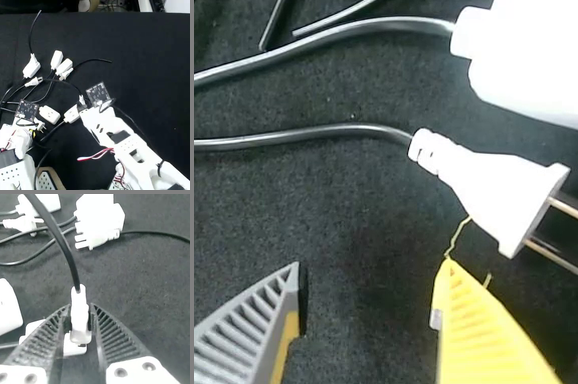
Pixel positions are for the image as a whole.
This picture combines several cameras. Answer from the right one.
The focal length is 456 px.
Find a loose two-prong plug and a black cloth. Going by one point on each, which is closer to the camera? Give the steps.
Loose two-prong plug: at (498, 187), depth ≈ 11.1 cm
Black cloth: at (316, 212), depth ≈ 14.2 cm
Depths: 11.1 < 14.2
Closer to the camera: loose two-prong plug
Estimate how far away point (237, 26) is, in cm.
15.3
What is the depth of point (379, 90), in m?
0.14
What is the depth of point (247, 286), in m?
0.15
